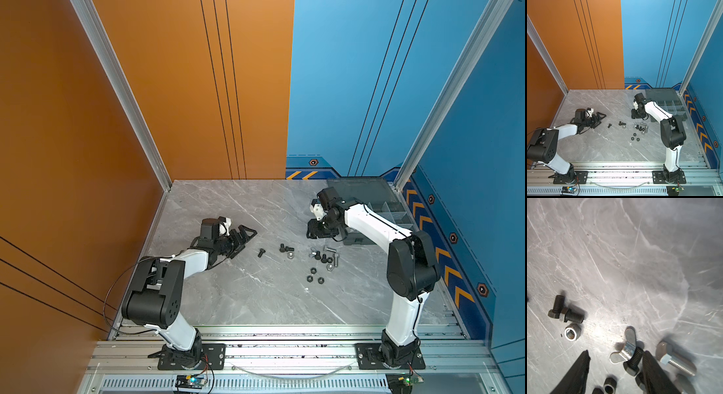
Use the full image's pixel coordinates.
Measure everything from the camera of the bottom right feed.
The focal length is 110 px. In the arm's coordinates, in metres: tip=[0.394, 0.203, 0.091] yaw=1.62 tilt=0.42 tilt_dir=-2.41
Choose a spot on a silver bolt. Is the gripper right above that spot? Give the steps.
Silver bolt: pixel (674, 362)
Spot straight below the gripper: (628, 322)
Gap right in the picture ≈ 0.063 m
Gap up in the picture ≈ -0.038 m
Picture right, in the arm's axes = (cos(yaw), sin(yaw)) = (cos(1.62), sin(1.62)) = (-0.049, 0.999)
Picture up, in the arm's axes = (-sin(yaw), cos(yaw)) = (-0.999, -0.049)
Move = gap right * picture right + gap up * picture up = 0.063 * (-0.049, 0.999) + (-0.038) * (-0.999, -0.049) = (0.035, 0.065) m
New position = tip + move = (0.394, 0.203) + (0.035, 0.065) = (0.429, 0.268) m
Length of the move = sqrt(0.035^2 + 0.065^2) = 0.074 m
Lined up (within 0.02 m)? 0.074 >= 0.02, so no
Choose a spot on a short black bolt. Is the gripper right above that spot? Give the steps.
Short black bolt: pixel (635, 358)
Spot straight below the gripper: (628, 322)
Gap right in the picture ≈ 0.013 m
Gap up in the picture ≈ -0.047 m
Picture right, in the arm's axes = (cos(yaw), sin(yaw)) = (cos(1.62), sin(1.62)) = (-0.049, 0.999)
Picture up, in the arm's axes = (-sin(yaw), cos(yaw)) = (-0.999, -0.049)
Move = gap right * picture right + gap up * picture up = 0.013 * (-0.049, 0.999) + (-0.047) * (-0.999, -0.049) = (0.046, 0.015) m
New position = tip + move = (0.394, 0.203) + (0.046, 0.015) = (0.440, 0.218) m
Length of the move = sqrt(0.046^2 + 0.015^2) = 0.048 m
Lined up (within 0.02 m)? 0.048 >= 0.02, so no
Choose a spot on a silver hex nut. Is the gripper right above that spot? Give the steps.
Silver hex nut: pixel (572, 333)
Spot straight below the gripper: (628, 322)
Gap right in the picture ≈ -0.092 m
Gap up in the picture ≈ -0.025 m
Picture right, in the arm's axes = (cos(yaw), sin(yaw)) = (cos(1.62), sin(1.62)) = (-0.049, 0.999)
Picture up, in the arm's axes = (-sin(yaw), cos(yaw)) = (-0.999, -0.049)
Move = gap right * picture right + gap up * picture up = -0.092 * (-0.049, 0.999) + (-0.025) * (-0.999, -0.049) = (0.029, -0.091) m
New position = tip + move = (0.394, 0.203) + (0.029, -0.091) = (0.423, 0.112) m
Length of the move = sqrt(0.029^2 + (-0.091)^2) = 0.096 m
Lined up (within 0.02 m)? 0.096 >= 0.02, so no
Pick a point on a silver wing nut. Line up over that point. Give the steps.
Silver wing nut: pixel (623, 351)
Spot straight below the gripper: (628, 322)
Gap right in the picture ≈ -0.003 m
Gap up in the picture ≈ -0.038 m
Picture right, in the arm's axes = (cos(yaw), sin(yaw)) = (cos(1.62), sin(1.62)) = (-0.049, 0.999)
Picture up, in the arm's axes = (-sin(yaw), cos(yaw)) = (-0.999, -0.049)
Move = gap right * picture right + gap up * picture up = -0.003 * (-0.049, 0.999) + (-0.038) * (-0.999, -0.049) = (0.038, -0.001) m
New position = tip + move = (0.394, 0.203) + (0.038, -0.001) = (0.432, 0.202) m
Length of the move = sqrt(0.038^2 + (-0.001)^2) = 0.038 m
Already lined up (within 0.02 m)? 0.038 >= 0.02, so no
